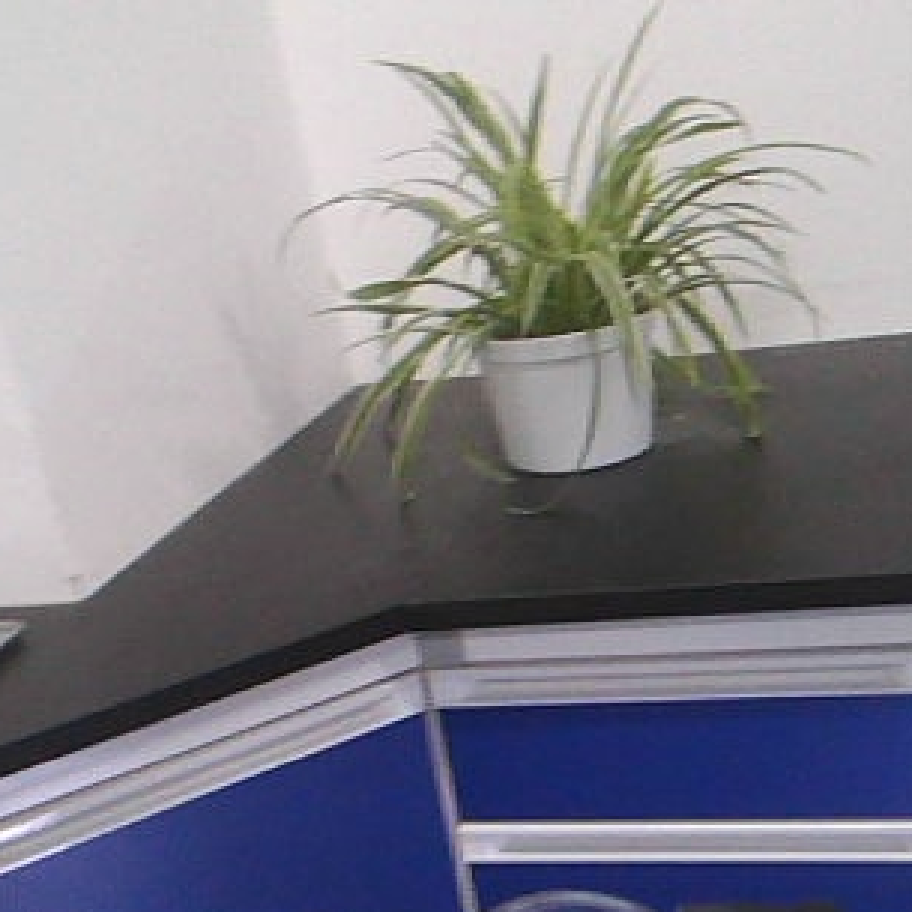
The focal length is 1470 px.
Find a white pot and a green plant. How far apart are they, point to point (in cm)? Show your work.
White pot: pixel (572, 402), depth: about 130.8 cm
Green plant: pixel (638, 240), depth: about 131.6 cm
Offset across the image: about 15.6 cm
Depth offset = 131.6 - 130.8 = 0.8 cm
Distance = sqrt(offset across the image^2 + depth offset^2) = sqrt(15.6^2 + 0.8^2) = 15.6 cm
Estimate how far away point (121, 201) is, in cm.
129.5
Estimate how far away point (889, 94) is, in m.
1.56
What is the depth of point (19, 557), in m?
1.20
